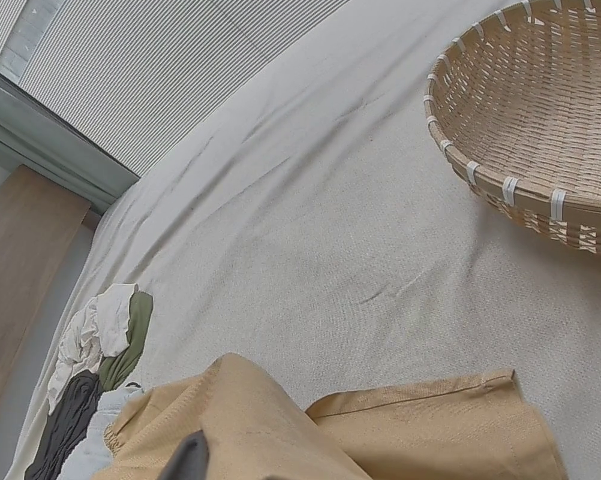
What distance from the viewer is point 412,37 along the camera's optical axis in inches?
20.00

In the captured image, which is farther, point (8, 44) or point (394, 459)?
point (8, 44)

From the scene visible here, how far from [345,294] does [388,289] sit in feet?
0.141

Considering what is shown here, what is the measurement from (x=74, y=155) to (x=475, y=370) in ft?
4.671

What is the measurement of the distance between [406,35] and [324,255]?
0.461 metres

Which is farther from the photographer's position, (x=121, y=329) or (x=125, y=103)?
(x=125, y=103)

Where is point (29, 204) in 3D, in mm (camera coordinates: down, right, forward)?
(-180, -1094, 960)

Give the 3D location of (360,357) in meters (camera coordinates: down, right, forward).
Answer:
(0.097, 0.054, 0.258)

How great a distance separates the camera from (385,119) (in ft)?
1.385

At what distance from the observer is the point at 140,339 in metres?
0.470

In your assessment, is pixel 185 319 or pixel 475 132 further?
pixel 185 319

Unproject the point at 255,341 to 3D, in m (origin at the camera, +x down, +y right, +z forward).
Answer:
(0.113, -0.047, 0.336)

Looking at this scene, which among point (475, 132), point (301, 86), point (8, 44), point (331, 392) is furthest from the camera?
point (8, 44)

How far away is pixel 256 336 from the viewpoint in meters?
0.338

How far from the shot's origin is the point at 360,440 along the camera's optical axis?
8.03 inches

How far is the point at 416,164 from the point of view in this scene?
34.5 cm

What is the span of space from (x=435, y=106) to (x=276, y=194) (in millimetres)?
267

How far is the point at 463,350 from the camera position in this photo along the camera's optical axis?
0.704 feet

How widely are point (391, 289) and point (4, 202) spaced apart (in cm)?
137.5

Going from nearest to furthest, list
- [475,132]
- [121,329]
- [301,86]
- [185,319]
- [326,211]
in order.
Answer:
[475,132] → [326,211] → [185,319] → [121,329] → [301,86]

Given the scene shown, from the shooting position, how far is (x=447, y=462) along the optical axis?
0.163 meters

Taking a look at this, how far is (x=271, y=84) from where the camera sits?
817 mm

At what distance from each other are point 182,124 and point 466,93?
3.800ft
